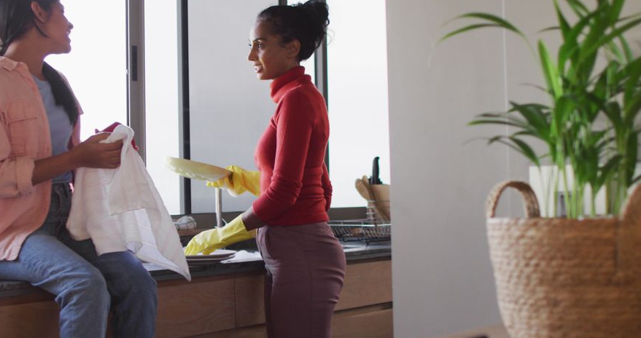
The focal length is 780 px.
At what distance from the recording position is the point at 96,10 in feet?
9.03

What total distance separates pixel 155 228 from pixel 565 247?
4.59 ft

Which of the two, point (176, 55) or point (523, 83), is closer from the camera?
point (523, 83)

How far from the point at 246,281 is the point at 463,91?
4.03 feet

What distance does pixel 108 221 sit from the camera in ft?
6.42

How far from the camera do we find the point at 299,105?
2049mm

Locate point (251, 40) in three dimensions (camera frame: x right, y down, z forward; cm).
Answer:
(-20, -37, 225)

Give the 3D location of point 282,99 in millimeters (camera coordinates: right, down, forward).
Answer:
(-101, -185, 2083)

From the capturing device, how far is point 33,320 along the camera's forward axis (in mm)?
1798

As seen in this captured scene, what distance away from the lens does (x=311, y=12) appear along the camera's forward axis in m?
2.29

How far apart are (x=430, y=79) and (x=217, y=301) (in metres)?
1.16

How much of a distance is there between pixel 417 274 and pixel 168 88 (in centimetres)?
193

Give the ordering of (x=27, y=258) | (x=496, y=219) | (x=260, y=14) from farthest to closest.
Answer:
(x=260, y=14), (x=27, y=258), (x=496, y=219)

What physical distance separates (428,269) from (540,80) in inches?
13.9

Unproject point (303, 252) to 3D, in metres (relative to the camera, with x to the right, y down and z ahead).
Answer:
(-0.04, 0.22, 2.08)

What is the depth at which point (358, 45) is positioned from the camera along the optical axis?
13.0 ft

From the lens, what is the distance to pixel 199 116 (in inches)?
123

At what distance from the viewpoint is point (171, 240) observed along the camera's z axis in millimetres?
2017

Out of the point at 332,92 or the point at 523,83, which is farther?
the point at 332,92

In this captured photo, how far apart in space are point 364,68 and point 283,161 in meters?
2.03

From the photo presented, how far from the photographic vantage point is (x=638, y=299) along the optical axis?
2.63 ft

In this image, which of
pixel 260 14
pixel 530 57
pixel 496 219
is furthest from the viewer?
pixel 260 14

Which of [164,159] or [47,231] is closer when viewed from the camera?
[47,231]
